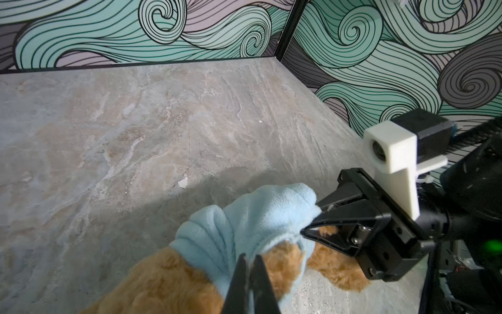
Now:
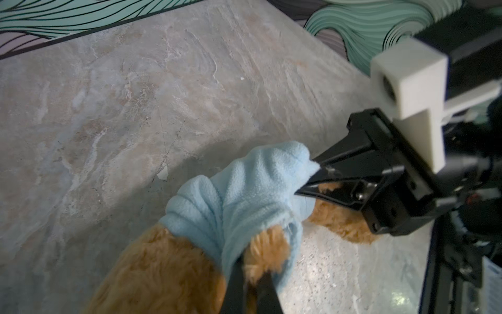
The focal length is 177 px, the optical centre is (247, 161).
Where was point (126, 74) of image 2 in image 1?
[169, 99]
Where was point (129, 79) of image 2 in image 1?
[170, 103]
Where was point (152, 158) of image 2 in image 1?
[176, 168]
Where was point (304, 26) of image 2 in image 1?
[315, 92]
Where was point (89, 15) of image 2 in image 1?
[150, 52]
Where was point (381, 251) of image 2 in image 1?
[371, 301]
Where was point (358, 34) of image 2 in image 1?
[359, 107]
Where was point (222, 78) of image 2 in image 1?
[244, 117]
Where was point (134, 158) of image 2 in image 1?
[162, 164]
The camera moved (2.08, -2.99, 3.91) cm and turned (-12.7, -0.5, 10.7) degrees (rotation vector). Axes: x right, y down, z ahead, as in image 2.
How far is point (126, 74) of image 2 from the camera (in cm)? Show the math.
In image 1: (169, 99)
Lens distortion: small, but non-square pixels can throw off triangulation
Depth ≈ 31.8 cm
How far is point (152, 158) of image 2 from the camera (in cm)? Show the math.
In image 1: (176, 168)
Lens distortion: small
Corrected for the turn = (176, 168) rotated by (12.7, 0.5, -10.7) degrees = (176, 142)
Parallax in x = 176 - 152 = 24 px
Pixels from centre = 176 - 247 = -71 px
Depth = (focal length · move right - pixels from centre · move ahead) / parallax = (177 · 2.08 - (-71) · 3.91) / 24 = (368.16 - (-277.61)) / 24 = 645.77 / 24 = 26.9 cm
